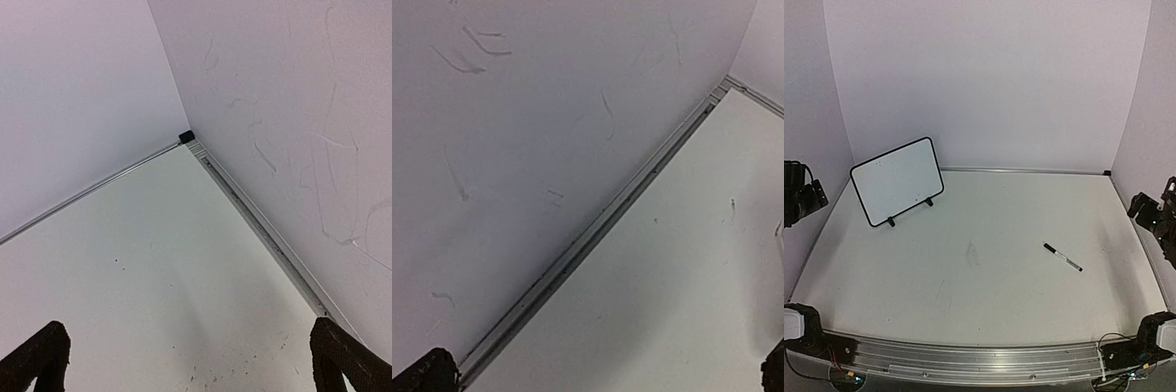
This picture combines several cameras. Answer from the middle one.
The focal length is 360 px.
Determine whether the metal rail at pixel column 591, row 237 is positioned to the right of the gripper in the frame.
no
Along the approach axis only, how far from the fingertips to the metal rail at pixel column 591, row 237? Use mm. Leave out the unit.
251
